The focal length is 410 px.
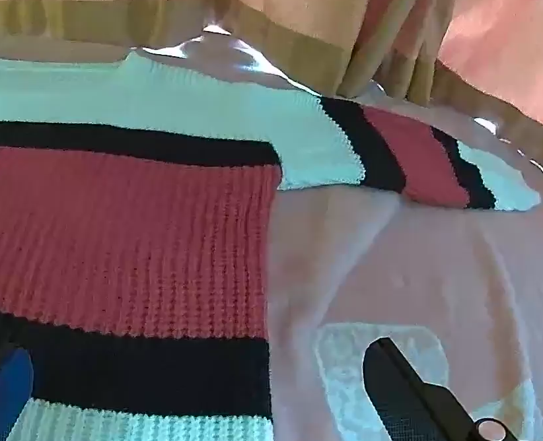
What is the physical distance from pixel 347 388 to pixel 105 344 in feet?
0.469

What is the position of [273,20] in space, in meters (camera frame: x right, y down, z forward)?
(0.010, -0.247, 0.466)

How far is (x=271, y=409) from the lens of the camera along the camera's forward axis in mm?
207

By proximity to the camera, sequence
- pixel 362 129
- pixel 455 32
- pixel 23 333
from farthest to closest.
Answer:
pixel 455 32, pixel 362 129, pixel 23 333

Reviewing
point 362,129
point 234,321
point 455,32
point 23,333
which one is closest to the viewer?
point 23,333

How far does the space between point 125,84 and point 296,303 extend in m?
0.297

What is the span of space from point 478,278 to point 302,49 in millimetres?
333

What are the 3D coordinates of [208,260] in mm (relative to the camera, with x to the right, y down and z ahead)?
(-39, 25, 254)

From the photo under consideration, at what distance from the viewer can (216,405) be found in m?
0.187

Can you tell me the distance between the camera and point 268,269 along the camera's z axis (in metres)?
0.274

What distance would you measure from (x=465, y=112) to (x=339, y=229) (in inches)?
17.19

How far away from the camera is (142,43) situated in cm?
48.7

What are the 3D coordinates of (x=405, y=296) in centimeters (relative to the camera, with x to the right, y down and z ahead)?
(10.4, 5.6, 29.8)

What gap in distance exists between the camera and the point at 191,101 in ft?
1.312

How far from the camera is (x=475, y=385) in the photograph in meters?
0.255

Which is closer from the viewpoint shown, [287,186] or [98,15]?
[287,186]

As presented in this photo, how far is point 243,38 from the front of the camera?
519mm

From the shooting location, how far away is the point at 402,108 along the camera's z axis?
1.819ft

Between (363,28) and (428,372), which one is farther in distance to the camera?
(363,28)

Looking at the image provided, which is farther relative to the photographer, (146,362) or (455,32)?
(455,32)

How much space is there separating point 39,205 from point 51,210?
1.1 cm

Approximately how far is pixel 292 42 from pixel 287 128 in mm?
154

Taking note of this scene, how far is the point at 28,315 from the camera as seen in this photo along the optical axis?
0.618 feet
